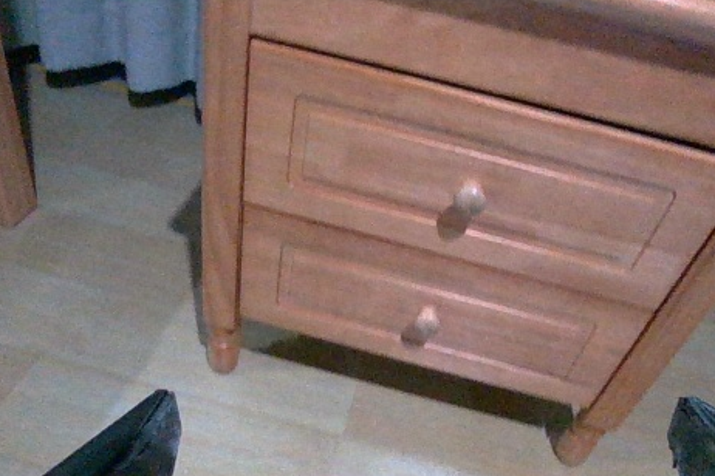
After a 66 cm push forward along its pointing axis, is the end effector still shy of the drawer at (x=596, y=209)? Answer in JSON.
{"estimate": false}
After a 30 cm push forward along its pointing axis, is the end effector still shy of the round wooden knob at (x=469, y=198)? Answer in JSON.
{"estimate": true}
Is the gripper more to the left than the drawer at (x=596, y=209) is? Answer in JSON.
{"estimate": true}
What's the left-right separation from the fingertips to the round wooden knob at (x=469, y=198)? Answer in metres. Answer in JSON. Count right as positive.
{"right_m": 0.068}
